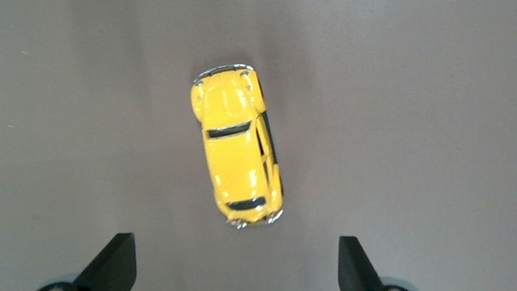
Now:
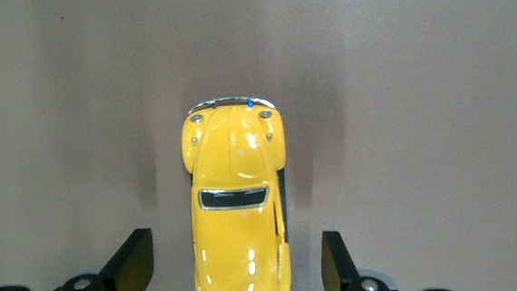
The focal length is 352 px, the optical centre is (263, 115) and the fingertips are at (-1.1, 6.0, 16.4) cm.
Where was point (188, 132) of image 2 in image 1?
[194, 93]
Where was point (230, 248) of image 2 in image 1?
[231, 164]
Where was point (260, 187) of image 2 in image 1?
[246, 121]
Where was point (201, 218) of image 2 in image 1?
[209, 145]
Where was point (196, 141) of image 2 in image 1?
[200, 98]
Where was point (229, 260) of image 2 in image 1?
[231, 172]
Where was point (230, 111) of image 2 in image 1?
[221, 75]
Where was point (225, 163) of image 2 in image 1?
[221, 110]
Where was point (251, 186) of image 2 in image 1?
[240, 122]
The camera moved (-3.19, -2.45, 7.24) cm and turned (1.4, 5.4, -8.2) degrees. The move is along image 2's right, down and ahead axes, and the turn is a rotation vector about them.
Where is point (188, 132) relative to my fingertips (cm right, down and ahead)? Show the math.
Same point in image 1: (194, 93)
Lens distortion: small
Without the rotation = (194, 93) rotated by (-1.4, -5.4, 8.2) degrees = (162, 89)
Disparity in y = 89 − 132 = -43 px
Pixels from centre = 89 − 115 = -26 px
Depth = (focal length × move down − pixels from centre × move ahead) ÷ disparity = (352 × (-2.45) − (-26) × 7.24) ÷ (-43) = (-862.4 − (-188.24)) ÷ (-43) = -674.16 ÷ (-43) = 15.7 cm
Right of the camera = (x − centre x) × depth ÷ focal length = (188 − 263) × 15.7 ÷ 352 = -3.3 cm
Down from the camera = (y − centre y) × depth ÷ focal length = (132 − 115) × 15.7 ÷ 352 = 0.8 cm
Offset = (right, down, depth) − fingertips = (-3.3, 0.8, 15.7) − (-1.1, 6.0, 16.4) = (-2.2, -5.2, -0.7) cm
Is that point where the fingertips would close? no
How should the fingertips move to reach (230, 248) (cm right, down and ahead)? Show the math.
Same point in image 1: (231, 164)
Lens distortion: small
Without the rotation = (231, 164) rotated by (-1.4, -5.4, 8.2) degrees = (190, 166)
Disparity in y = 166 − 248 = -82 px
Pixels from centre = 166 − 115 = 51 px
Depth = (focal length × move down − pixels from centre × move ahead) ÷ disparity = (352 × (-2.45) − 51 × 7.24) ÷ (-82) = (-862.4 − 369.24) ÷ (-82) = -1231.64 ÷ (-82) = 15.0 cm
Right of the camera = (x − centre x) × depth ÷ focal length = (230 − 263) × 15.0 ÷ 352 = -1.4 cm
Down from the camera = (y − centre y) × depth ÷ focal length = (248 − 115) × 15.0 ÷ 352 = 5.7 cm
Offset = (right, down, depth) − fingertips = (-1.4, 5.7, 15.0) − (-1.1, 6.0, 16.4) = (-0.3, -0.3, -1.4) cm
Is that point where the fingertips would close? yes
